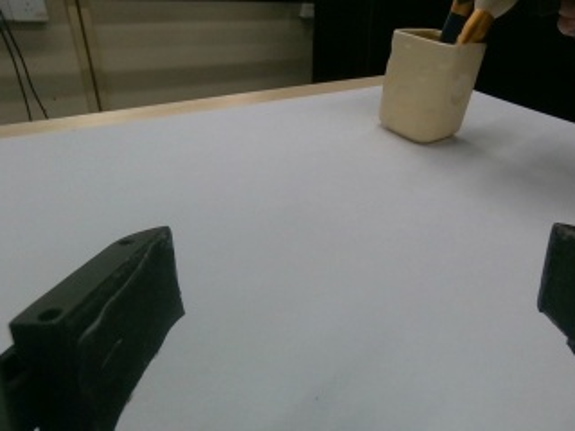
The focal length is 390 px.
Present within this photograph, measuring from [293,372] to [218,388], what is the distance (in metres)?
0.036

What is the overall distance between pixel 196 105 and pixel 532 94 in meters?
0.840

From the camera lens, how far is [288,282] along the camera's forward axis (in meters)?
0.240

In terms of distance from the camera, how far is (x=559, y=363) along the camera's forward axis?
0.198 m

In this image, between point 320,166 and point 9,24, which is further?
point 9,24

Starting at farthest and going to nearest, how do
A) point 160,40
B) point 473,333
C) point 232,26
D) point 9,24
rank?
point 232,26, point 160,40, point 9,24, point 473,333

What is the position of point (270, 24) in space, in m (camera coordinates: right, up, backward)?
(-0.069, 0.815, -1.669)

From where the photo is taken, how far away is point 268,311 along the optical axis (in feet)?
0.722

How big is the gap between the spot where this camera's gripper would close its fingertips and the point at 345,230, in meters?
0.177

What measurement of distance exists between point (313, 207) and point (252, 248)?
70 mm

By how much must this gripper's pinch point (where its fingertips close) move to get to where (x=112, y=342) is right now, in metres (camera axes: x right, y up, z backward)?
(-0.049, -0.014, 0.043)

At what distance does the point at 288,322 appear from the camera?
0.214 m

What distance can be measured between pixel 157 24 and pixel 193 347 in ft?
4.889

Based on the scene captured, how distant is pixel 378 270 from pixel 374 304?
0.102 feet

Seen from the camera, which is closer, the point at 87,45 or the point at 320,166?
the point at 320,166

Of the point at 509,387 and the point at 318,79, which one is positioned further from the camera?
the point at 318,79

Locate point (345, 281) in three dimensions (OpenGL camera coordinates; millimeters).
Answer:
(37, -41, -243)

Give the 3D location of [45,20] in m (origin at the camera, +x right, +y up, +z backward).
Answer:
(-0.719, 0.583, -1.226)

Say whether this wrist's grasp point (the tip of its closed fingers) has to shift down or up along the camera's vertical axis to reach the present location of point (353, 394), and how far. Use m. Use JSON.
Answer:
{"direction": "down", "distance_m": 0.076}

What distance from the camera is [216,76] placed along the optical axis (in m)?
1.648

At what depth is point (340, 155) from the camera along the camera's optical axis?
0.395 meters

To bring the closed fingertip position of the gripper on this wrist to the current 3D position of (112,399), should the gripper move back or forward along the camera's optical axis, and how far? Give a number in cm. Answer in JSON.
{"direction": "back", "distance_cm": 4.3}

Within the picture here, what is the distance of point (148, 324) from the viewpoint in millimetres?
81

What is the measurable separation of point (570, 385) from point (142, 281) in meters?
0.218

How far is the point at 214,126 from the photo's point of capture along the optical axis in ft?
1.424

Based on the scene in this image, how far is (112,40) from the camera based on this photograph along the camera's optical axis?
136.8 centimetres

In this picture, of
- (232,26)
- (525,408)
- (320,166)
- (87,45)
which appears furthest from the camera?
(232,26)
